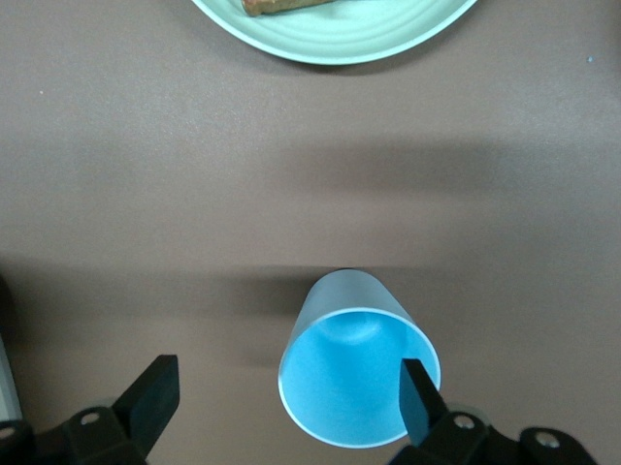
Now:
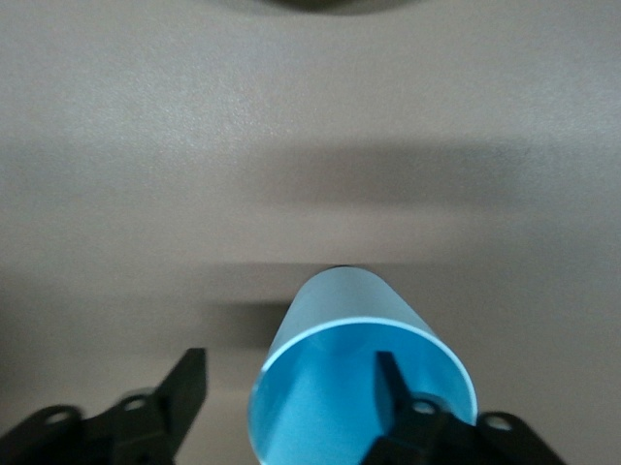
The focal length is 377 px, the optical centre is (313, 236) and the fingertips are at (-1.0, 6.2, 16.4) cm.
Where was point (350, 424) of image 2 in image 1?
[357, 398]
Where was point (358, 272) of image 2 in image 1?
[359, 273]
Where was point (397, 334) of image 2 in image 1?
[389, 322]
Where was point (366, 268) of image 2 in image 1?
[365, 271]
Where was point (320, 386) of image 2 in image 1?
[328, 362]
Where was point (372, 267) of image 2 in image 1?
[370, 269]
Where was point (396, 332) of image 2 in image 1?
[388, 321]
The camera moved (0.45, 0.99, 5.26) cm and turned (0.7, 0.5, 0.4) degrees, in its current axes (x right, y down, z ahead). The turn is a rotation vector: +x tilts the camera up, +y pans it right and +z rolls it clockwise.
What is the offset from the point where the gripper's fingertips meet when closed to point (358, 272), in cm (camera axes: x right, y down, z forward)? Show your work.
Same point in image 1: (359, 273)
Lens distortion: small
Without the rotation = (359, 273) rotated by (-0.7, -0.5, -0.4) degrees = (356, 277)
Disparity in y = 277 - 272 = 5 px, too small to triangulate
Depth by eye ~ 19.0 cm
Right of the camera = (x - centre x) * depth / focal length = (358 - 313) * 19.0 / 377 = 2.3 cm
Down from the camera = (y - centre y) * depth / focal length = (272 - 236) * 19.0 / 377 = 1.8 cm
From the fingertips = (right, down, depth) - fingertips = (2.3, 1.8, 19.0) - (-1.0, 6.2, 16.4) = (3.3, -4.4, 2.6) cm
Between the fingers? no
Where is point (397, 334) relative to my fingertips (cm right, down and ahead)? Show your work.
Same point in image 1: (389, 322)
Lens distortion: small, but the point shifts too little to triangulate reliably
Depth by eye ~ 19.5 cm
Right of the camera = (x - centre x) * depth / focal length = (397 - 313) * 19.5 / 377 = 4.3 cm
Down from the camera = (y - centre y) * depth / focal length = (334 - 236) * 19.5 / 377 = 5.1 cm
From the fingertips = (right, down, depth) - fingertips = (4.3, 5.1, 19.5) - (-1.0, 6.2, 16.4) = (5.3, -1.1, 3.1) cm
Between the fingers? no
